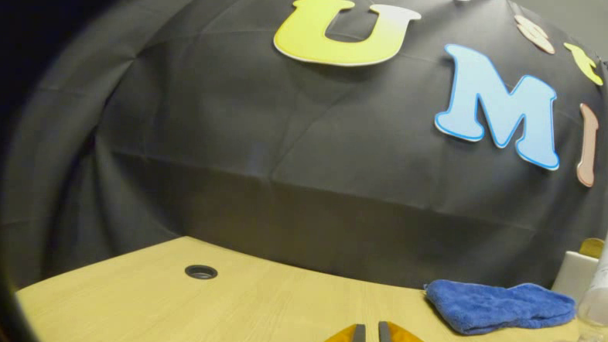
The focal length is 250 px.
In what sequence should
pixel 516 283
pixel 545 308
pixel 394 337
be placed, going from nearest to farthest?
pixel 394 337
pixel 545 308
pixel 516 283

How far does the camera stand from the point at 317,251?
48.1 cm

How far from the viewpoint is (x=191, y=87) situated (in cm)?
56.5

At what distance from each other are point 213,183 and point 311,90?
1.017ft

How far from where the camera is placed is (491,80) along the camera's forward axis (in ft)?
1.554

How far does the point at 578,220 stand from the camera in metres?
0.359

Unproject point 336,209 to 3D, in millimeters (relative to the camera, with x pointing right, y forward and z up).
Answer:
(65, 483, -86)

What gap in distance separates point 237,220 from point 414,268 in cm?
40.2

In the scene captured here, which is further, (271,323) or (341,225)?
(341,225)

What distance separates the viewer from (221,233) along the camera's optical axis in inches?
20.75

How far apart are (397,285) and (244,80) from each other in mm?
629

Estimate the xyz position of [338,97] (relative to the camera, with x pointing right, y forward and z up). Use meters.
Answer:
(0.066, 0.519, 0.183)

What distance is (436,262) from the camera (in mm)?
432

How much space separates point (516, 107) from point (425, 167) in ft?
1.124

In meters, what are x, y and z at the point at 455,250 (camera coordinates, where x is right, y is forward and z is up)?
(0.320, 0.428, -0.186)

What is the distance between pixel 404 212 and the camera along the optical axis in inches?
18.10

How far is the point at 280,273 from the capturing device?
0.437m

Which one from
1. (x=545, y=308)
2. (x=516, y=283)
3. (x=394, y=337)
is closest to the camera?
(x=394, y=337)

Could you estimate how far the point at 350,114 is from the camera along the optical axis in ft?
1.671

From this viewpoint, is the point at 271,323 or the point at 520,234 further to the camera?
the point at 520,234

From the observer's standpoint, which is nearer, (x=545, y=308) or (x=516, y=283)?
(x=545, y=308)

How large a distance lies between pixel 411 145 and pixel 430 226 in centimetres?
19.8

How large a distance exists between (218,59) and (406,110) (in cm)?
49.0
